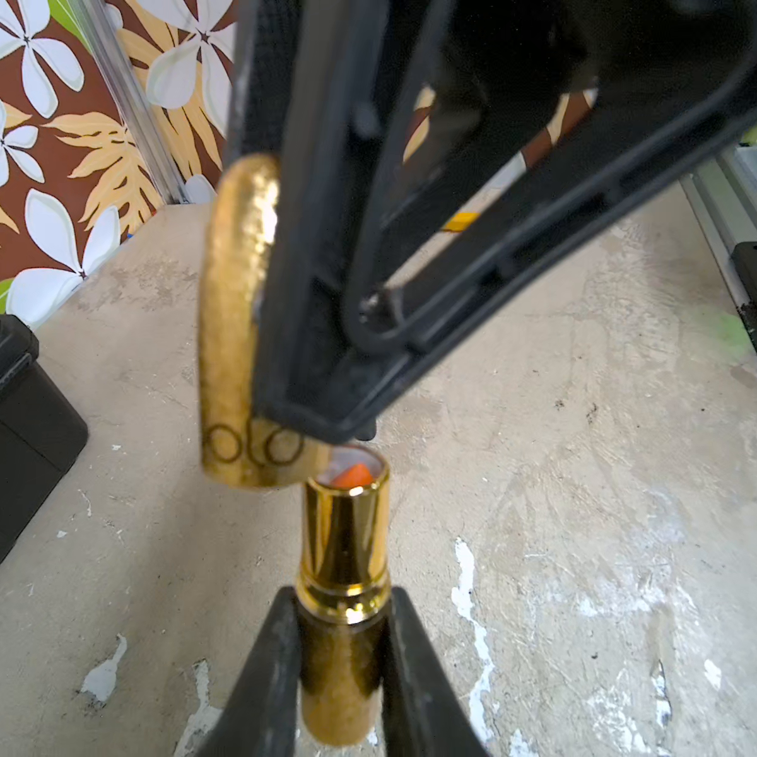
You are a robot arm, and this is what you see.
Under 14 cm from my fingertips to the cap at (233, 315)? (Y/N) Y
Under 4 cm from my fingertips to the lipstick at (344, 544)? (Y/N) Y
